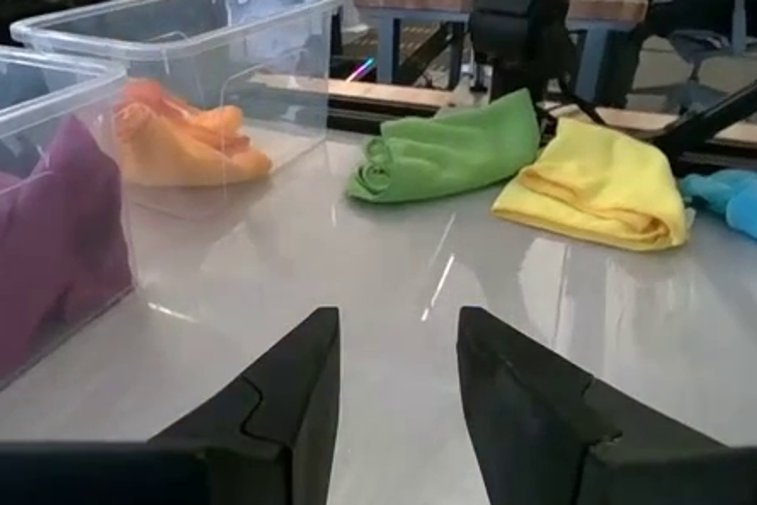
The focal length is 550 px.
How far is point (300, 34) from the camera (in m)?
0.499
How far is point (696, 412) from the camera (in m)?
0.296
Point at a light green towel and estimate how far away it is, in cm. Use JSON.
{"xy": [446, 155], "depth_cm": 50.3}
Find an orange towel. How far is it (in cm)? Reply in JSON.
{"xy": [167, 158], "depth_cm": 45.4}
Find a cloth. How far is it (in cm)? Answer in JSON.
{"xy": [594, 192], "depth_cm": 46.0}
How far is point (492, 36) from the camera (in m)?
0.499
